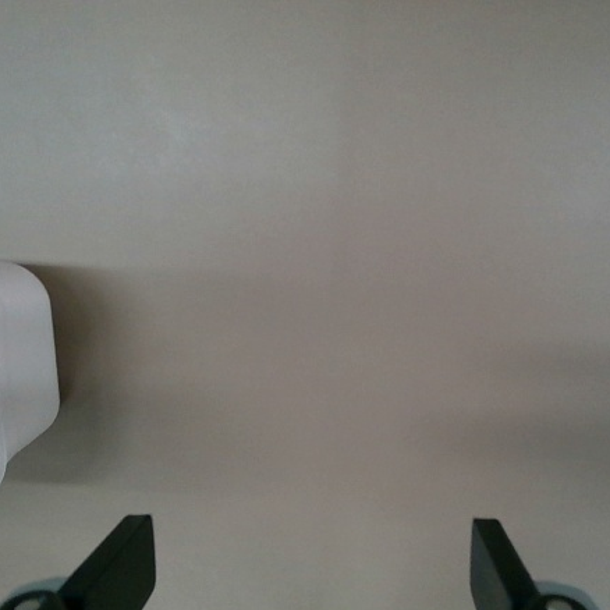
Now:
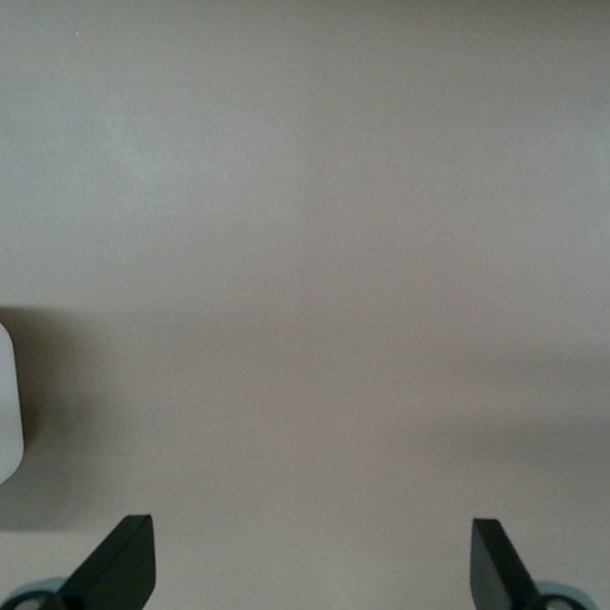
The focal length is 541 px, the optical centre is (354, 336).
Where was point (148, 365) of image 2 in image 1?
[180, 325]
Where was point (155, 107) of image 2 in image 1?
[191, 64]
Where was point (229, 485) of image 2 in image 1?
[257, 446]
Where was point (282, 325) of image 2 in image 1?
[313, 287]
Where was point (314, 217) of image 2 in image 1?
[348, 179]
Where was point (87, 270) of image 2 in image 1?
[121, 229]
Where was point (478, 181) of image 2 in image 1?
[517, 144]
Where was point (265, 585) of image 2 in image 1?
[290, 546]
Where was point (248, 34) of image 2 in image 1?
out of view
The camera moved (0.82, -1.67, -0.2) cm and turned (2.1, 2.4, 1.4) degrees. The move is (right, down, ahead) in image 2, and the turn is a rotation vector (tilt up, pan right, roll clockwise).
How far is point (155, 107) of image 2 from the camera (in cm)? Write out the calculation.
Match in image 1: (191, 64)
Lens distortion: small
Corrected for the turn = (191, 64) rotated by (-2.1, -2.4, -1.4) degrees = (163, 89)
Disparity in y = 89 - 107 = -18 px
Pixels from centre = 89 - 336 = -247 px
Depth = (focal length × move down - pixels from centre × move ahead) / disparity = (541 × (-1.67) - (-247) × (-0.2)) / (-18) = (-903.47 - 49.4) / (-18) = -952.87 / (-18) = 52.9 cm
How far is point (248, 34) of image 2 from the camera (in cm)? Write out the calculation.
Match in image 1: out of view, so can't triangulate
Estimated depth ≈ 51.4 cm
